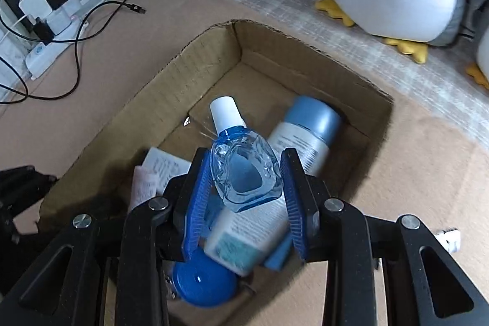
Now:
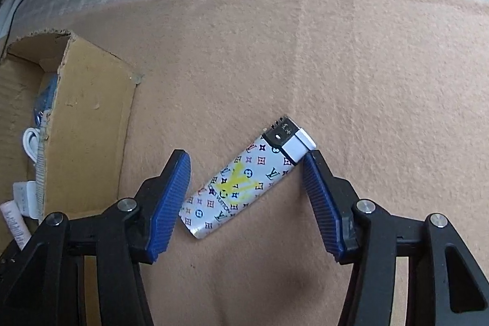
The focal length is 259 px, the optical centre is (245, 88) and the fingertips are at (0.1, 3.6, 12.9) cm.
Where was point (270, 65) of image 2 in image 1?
[449, 183]
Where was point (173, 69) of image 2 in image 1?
[399, 154]
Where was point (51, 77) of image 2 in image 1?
[254, 74]
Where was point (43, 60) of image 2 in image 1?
[256, 54]
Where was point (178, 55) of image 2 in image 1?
[403, 146]
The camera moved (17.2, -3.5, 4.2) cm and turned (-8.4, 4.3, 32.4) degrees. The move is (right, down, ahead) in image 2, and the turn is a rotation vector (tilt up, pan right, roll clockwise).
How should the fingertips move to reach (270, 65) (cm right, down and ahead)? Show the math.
Same point in image 1: (449, 183)
Lens distortion: too large to triangulate
Depth ~ 14.6 cm
Right of the camera = (x - centre x) * depth / focal length = (270 - 245) * 14.6 / 259 = 1.4 cm
Down from the camera = (y - centre y) * depth / focal length = (65 - 88) * 14.6 / 259 = -1.3 cm
From the fingertips = (right, down, depth) - fingertips = (1.4, -1.3, 14.6) - (0.1, 3.6, 12.9) = (1.3, -4.9, 1.7) cm
Between the fingers? no
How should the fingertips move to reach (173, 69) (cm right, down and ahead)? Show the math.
Same point in image 1: (399, 154)
Lens distortion: too large to triangulate
Depth ~ 16.7 cm
Right of the camera ~ -4.8 cm
Down from the camera ~ -1.3 cm
From the fingertips = (right, down, depth) - fingertips = (-4.8, -1.3, 16.7) - (0.1, 3.6, 12.9) = (-4.9, -4.9, 3.8) cm
Between the fingers? no
